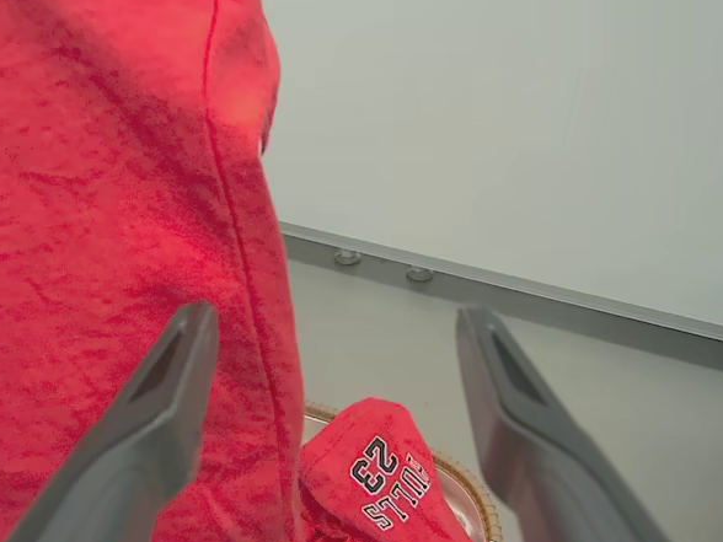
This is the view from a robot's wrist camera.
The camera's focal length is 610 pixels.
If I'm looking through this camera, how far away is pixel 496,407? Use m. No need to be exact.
0.09 m
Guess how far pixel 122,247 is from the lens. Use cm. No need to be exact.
12 cm
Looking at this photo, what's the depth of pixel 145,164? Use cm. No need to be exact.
12 cm
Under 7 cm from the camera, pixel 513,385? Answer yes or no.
no
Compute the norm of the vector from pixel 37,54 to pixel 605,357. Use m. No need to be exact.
0.74 m
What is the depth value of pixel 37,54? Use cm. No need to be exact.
12 cm
